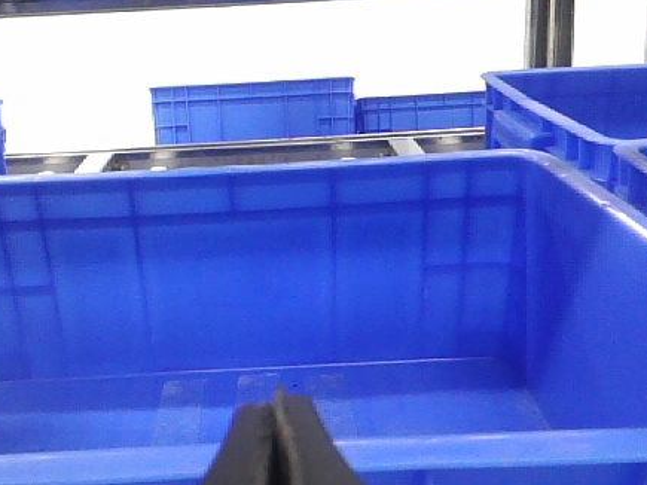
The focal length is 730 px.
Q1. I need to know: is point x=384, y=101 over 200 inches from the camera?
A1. no

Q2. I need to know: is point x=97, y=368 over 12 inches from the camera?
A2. yes

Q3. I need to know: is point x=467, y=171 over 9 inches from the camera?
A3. yes

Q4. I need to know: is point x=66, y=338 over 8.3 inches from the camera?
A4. yes

